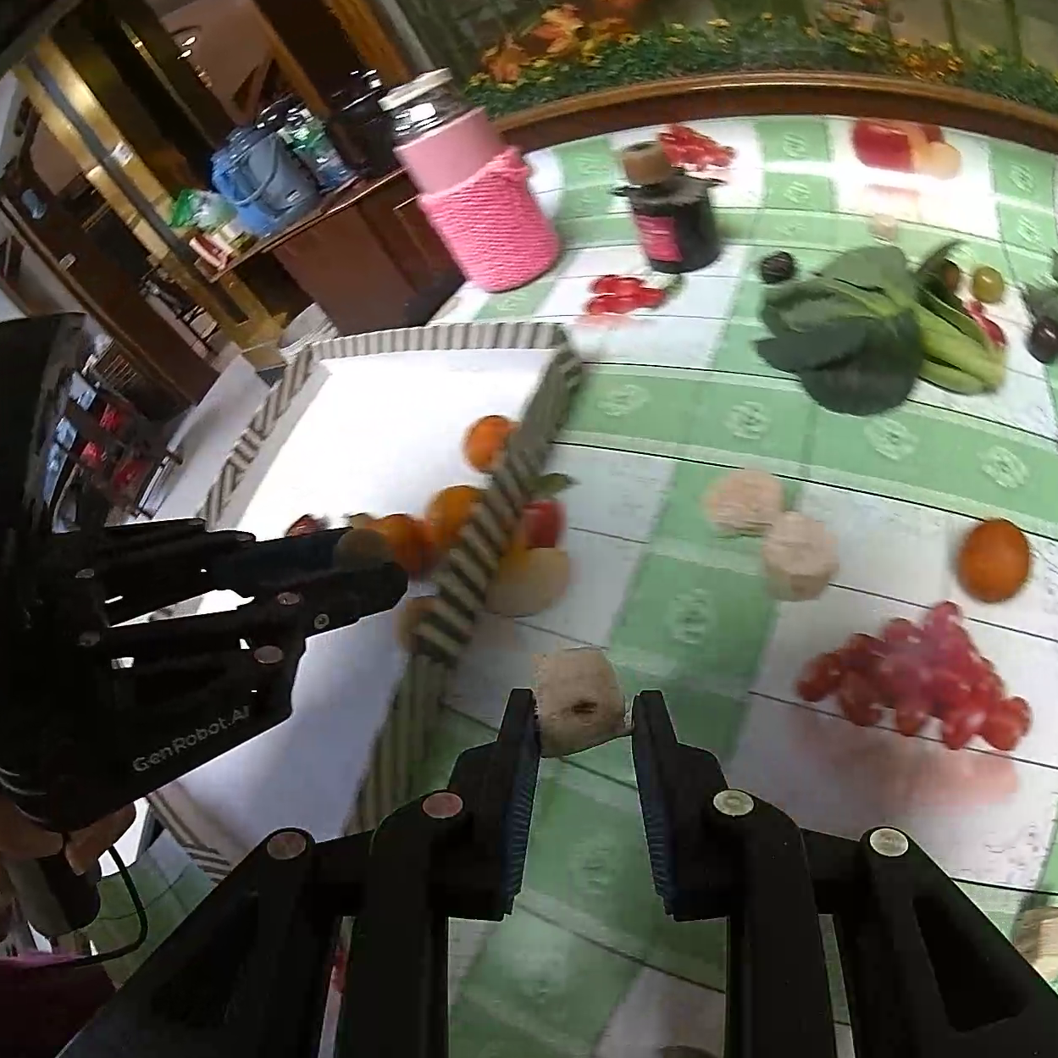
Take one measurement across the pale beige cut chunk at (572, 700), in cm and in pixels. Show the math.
Actual size ≈ 1.9 cm
Opposite edges: (537, 705), (622, 695)
Apparent size = √((622 - 537)² + (705 - 695)²) = 86 px
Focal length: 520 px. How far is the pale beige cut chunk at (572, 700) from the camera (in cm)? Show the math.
Distance from the camera = focal length · actual size / apparent size = 520 · 1.9 / 86 = 11.5 cm
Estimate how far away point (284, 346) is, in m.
1.54
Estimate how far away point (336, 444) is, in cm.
31.5
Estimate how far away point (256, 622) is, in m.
0.12
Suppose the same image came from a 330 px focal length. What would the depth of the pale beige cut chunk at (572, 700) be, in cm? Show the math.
Distance from the camera = focal length · actual size / apparent size = 330 · 1.9 / 86 = 7.3 cm
